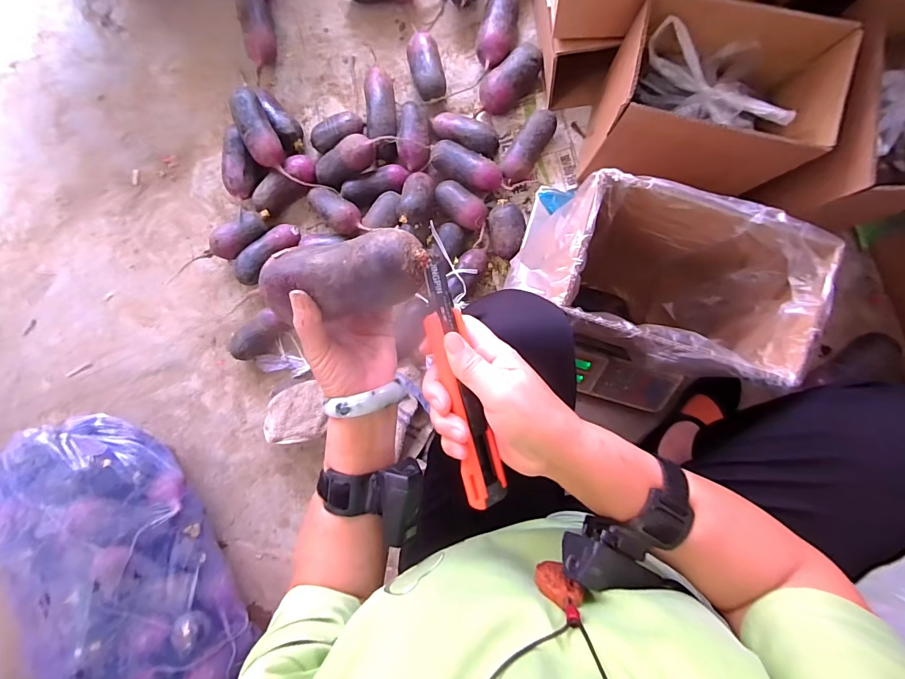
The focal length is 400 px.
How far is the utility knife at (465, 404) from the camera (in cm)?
28.5
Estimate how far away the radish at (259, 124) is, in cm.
71.1
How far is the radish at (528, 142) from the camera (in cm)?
72.8
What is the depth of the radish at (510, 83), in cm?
72.6
